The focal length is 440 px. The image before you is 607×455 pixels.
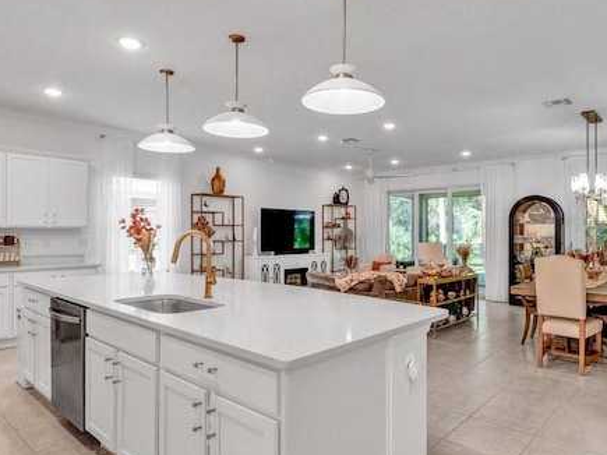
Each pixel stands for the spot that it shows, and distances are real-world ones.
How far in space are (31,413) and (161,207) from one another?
390 centimetres

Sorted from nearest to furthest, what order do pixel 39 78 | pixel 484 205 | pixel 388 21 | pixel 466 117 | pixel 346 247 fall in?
1. pixel 388 21
2. pixel 39 78
3. pixel 466 117
4. pixel 484 205
5. pixel 346 247

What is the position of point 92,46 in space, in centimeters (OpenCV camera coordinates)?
(-160, -138, 348)

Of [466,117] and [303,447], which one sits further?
[466,117]

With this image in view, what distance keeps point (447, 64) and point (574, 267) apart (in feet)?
6.97

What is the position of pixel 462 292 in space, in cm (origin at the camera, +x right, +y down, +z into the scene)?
(232, 94, 621)

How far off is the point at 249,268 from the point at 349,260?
1829mm

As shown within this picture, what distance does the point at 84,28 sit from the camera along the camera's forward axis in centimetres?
318

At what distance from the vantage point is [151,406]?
2.11 metres

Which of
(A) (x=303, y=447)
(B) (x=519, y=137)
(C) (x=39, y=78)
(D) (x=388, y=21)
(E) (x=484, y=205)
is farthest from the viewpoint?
(E) (x=484, y=205)

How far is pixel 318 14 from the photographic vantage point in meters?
2.87

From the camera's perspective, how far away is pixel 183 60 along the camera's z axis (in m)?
3.70

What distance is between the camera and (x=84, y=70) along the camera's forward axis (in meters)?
3.98

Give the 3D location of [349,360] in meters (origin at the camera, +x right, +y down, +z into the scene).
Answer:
(0.19, 0.53, 1.71)

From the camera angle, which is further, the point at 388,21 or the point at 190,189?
the point at 190,189

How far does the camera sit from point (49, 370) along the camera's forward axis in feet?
10.7

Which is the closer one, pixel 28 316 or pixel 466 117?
pixel 28 316

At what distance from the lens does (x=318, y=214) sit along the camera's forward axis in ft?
31.2

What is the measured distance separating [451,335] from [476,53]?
11.3 ft

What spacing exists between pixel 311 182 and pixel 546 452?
24.0ft

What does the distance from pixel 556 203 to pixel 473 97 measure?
4.00 m

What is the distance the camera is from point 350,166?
9.44 meters

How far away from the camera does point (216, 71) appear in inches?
155
